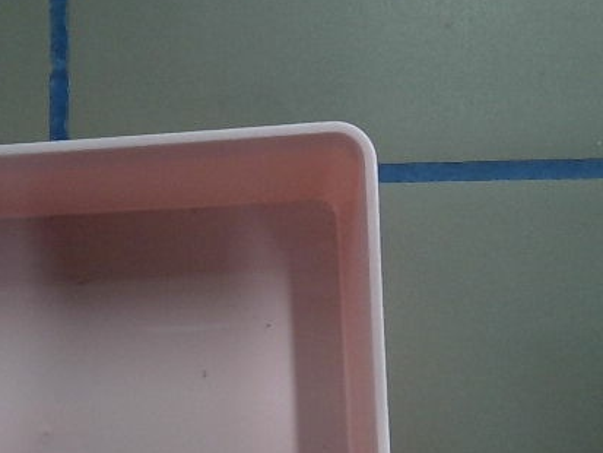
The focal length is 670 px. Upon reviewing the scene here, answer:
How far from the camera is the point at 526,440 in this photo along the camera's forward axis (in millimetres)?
332

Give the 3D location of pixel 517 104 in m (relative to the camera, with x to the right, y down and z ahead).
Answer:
(0.110, -0.062, 0.353)

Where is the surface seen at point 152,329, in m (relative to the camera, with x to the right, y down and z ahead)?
(-0.076, 0.053, 0.341)

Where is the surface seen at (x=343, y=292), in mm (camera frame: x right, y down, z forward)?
(21, 34, 340)

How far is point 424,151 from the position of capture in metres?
0.35

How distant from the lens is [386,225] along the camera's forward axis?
34.6 centimetres

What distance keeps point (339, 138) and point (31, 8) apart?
0.703 feet

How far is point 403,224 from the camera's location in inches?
13.63

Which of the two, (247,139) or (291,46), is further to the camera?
(291,46)

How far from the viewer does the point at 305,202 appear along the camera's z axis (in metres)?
0.35

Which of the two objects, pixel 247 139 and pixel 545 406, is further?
pixel 545 406

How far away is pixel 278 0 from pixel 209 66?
0.05 metres

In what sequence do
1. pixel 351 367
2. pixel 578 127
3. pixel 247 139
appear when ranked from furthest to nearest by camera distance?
1. pixel 578 127
2. pixel 351 367
3. pixel 247 139

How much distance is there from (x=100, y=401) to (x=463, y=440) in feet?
0.60

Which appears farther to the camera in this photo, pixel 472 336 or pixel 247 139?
pixel 472 336

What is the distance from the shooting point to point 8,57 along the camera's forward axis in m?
0.36

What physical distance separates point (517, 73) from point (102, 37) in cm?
21.8

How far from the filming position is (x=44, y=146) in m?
0.25

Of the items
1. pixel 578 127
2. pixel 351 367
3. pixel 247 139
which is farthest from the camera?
pixel 578 127

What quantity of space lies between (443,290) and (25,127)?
0.770 feet

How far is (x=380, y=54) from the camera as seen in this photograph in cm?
35.8

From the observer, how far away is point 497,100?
0.35m
